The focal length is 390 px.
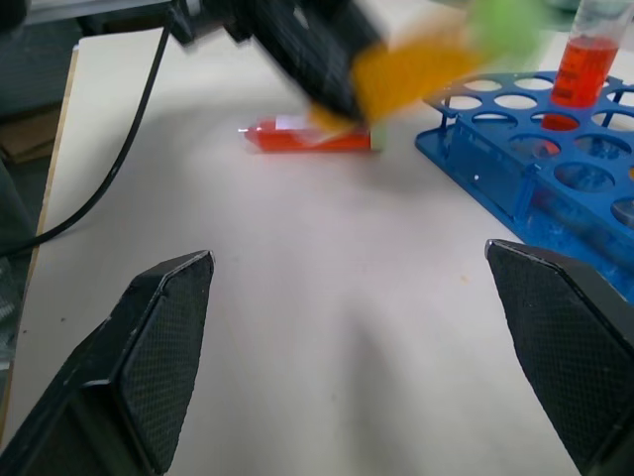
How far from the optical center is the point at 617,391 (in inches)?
2.40

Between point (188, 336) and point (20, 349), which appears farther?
point (20, 349)

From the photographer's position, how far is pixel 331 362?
174 mm

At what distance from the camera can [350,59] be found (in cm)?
17.2

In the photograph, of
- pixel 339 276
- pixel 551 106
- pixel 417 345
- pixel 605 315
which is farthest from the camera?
pixel 551 106

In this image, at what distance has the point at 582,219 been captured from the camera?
0.616 ft

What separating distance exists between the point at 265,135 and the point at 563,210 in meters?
0.201

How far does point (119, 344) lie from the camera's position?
2.38 inches

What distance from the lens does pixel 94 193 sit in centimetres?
27.4

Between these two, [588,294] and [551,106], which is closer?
[588,294]

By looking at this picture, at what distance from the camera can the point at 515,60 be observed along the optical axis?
0.448ft

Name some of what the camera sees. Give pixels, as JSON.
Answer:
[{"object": "red tube", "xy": [309, 132]}]

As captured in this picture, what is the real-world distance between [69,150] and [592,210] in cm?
39.2

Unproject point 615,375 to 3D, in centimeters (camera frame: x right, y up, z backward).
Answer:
(4.8, -2.2, -6.1)

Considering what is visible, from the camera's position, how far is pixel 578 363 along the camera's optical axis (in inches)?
2.64

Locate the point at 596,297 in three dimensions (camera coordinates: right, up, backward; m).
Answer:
(0.049, -0.010, -0.066)

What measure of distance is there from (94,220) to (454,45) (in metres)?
0.243
